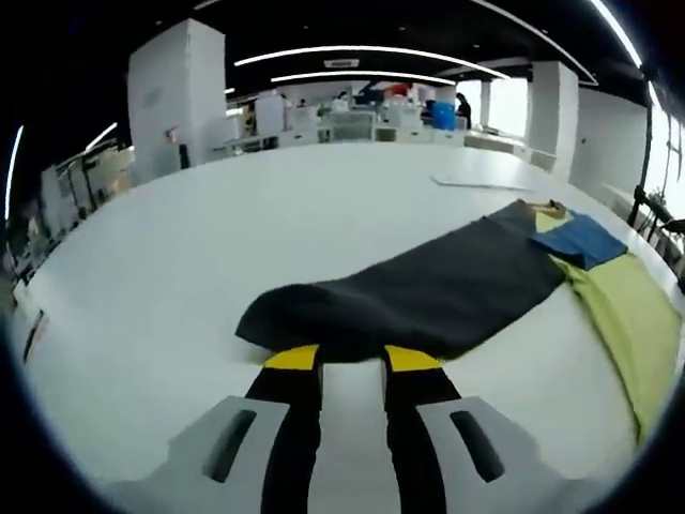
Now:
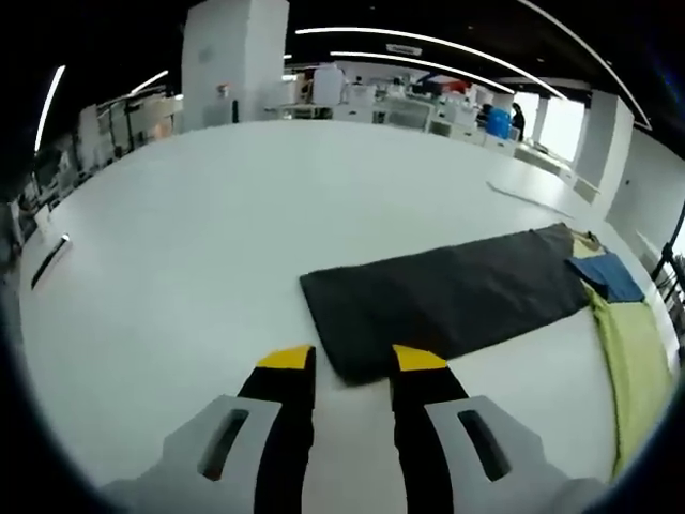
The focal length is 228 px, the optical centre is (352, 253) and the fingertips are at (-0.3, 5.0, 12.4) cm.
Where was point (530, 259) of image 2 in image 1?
[489, 248]
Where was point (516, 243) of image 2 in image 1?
[471, 234]
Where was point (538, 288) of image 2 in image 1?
[504, 279]
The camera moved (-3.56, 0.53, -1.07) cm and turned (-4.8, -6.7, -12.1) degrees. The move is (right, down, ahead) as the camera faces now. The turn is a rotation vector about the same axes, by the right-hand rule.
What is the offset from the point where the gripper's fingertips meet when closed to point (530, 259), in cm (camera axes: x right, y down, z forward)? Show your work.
Match in image 1: (489, 248)
Lens distortion: too large to triangulate
Depth ≈ 20.7 cm
Right of the camera ≈ 20.9 cm
Down from the camera ≈ 0.8 cm
Offset = (right, down, depth) - fingertips = (20.9, 0.8, 20.7) - (-0.3, 5.0, 12.4) = (21.2, -4.2, 8.3) cm
Between the fingers? no
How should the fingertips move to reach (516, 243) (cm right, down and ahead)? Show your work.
Match in image 1: (471, 234)
Lens distortion: too large to triangulate
Depth ≈ 22.7 cm
Right of the camera ≈ 20.2 cm
Down from the camera ≈ -1.2 cm
Offset = (right, down, depth) - fingertips = (20.2, -1.2, 22.7) - (-0.3, 5.0, 12.4) = (20.5, -6.2, 10.3) cm
Between the fingers? no
